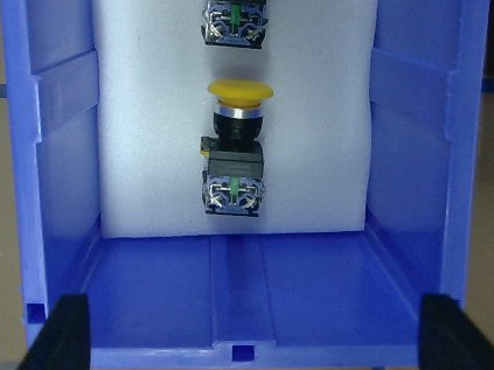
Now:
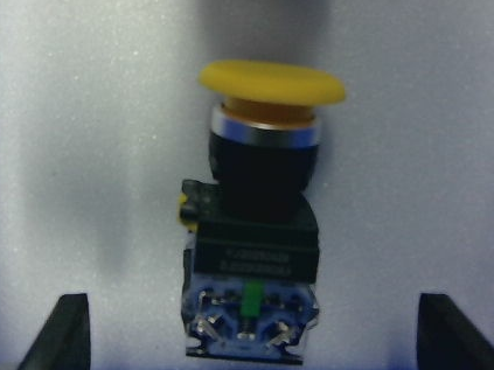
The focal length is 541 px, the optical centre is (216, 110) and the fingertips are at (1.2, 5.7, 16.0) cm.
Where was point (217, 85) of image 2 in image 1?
[215, 92]
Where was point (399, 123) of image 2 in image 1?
[305, 106]
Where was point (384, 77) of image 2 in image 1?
[297, 84]
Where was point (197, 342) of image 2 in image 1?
[210, 208]
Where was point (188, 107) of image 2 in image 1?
[203, 102]
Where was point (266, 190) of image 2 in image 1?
[239, 138]
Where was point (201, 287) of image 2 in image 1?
[211, 182]
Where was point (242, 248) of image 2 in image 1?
[229, 163]
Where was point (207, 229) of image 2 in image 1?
[213, 155]
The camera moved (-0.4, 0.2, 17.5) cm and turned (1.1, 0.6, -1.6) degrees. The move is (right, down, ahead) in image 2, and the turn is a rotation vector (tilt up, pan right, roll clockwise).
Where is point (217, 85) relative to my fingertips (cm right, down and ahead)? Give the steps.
Match in image 1: (215, 92)
Lens distortion: small
Without the rotation = (215, 92) rotated by (-1.1, -0.6, 1.6) degrees = (210, 102)
Parallax in y = 102 - 85 = 17 px
Pixels from centre = 102 - 110 = -8 px
Depth = (focal length · move down - pixels from centre · move ahead) / parallax = (541 · 0.2 - (-8) · 17.5) / 17 = (108.2 - (-140)) / 17 = 248.2 / 17 = 14.6 cm
Right of the camera = (x - centre x) · depth / focal length = (217 - 216) · 14.6 / 541 = 0.0 cm
Down from the camera = (y - centre y) · depth / focal length = (85 - 110) · 14.6 / 541 = -0.7 cm
From the fingertips = (right, down, depth) - fingertips = (0.0, -0.7, 14.6) - (1.2, 5.7, 16.0) = (-1.2, -6.4, -1.4) cm
Between the fingers? no
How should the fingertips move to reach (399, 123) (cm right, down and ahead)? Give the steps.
Match in image 1: (305, 106)
Lens distortion: small
Without the rotation = (305, 106) rotated by (-1.1, -0.6, 1.6) degrees = (299, 119)
Parallax in x = 299 - 399 = -100 px
Pixels from centre = 299 - 216 = 83 px
Depth = (focal length · move right - pixels from centre · move ahead) / parallax = (541 · (-0.4) - 83 · 17.5) / (-100) = (-216.4 - 1452.5) / (-100) = -1668.9 / (-100) = 16.7 cm
Right of the camera = (x - centre x) · depth / focal length = (399 - 216) · 16.7 / 541 = 5.6 cm
Down from the camera = (y - centre y) · depth / focal length = (123 - 110) · 16.7 / 541 = 0.4 cm
From the fingertips = (right, down, depth) - fingertips = (5.6, 0.4, 16.7) - (1.2, 5.7, 16.0) = (4.4, -5.3, 0.7) cm
Between the fingers? no
